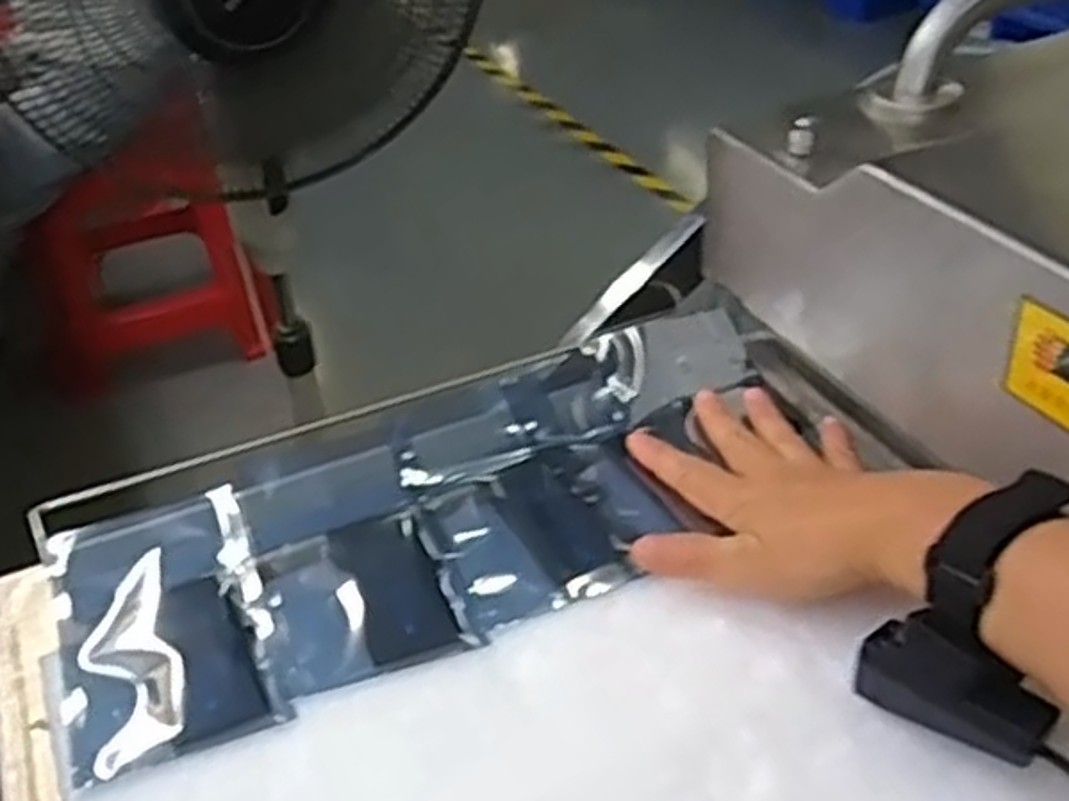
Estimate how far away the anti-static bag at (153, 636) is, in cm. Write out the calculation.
Opposite edges: (127, 524), (185, 754)
Actual span ≈ 11.3 cm
Span in pixels = √((185 − 127)² + (754 − 524)²) = 237 px
Focal length ≈ 1110 px
Depth = focal length × actual span ÷ span in pixels = 1110 × 11.3 ÷ 237 = 52.9 cm
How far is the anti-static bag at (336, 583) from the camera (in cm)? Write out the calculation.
Opposite edges: (270, 482), (345, 686)
Actual span ≈ 10.9 cm
Span in pixels = √((345 − 270)² + (686 − 482)²) = 217 px
Depth = focal length × actual span ÷ span in pixels = 1110 × 10.9 ÷ 217 = 55.8 cm
